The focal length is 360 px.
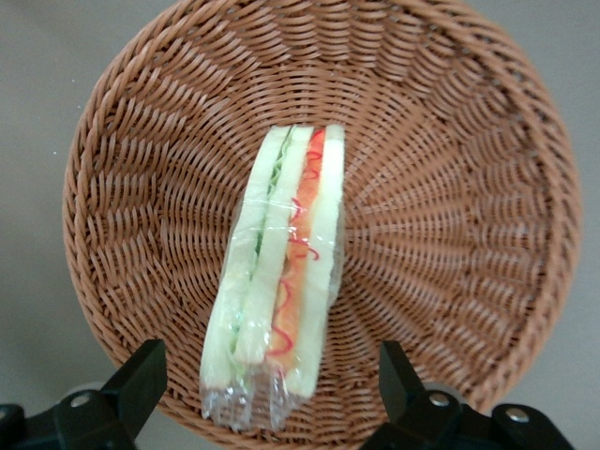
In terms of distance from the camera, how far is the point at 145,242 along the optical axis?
9.93 inches

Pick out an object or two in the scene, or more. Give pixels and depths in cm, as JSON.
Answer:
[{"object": "basket", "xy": [469, 187], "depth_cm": 23.8}]

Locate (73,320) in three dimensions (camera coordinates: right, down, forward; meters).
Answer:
(-0.182, 0.072, 0.287)

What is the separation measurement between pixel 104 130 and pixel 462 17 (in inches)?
7.93

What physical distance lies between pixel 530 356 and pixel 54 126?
13.55 inches

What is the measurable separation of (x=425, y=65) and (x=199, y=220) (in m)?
0.172

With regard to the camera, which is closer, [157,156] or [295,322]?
[295,322]

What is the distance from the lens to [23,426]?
0.100 m

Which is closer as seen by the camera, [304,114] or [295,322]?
[295,322]

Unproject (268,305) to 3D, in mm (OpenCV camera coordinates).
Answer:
(-15, 32, 156)

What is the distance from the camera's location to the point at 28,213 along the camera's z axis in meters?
0.272

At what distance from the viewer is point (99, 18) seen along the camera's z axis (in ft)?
0.794

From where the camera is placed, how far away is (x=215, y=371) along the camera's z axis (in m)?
0.144

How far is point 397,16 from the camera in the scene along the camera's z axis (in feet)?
0.614

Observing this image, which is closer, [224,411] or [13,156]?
[224,411]

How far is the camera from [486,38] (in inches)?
7.13

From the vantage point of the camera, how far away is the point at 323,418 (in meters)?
0.248

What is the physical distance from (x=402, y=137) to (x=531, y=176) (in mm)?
76
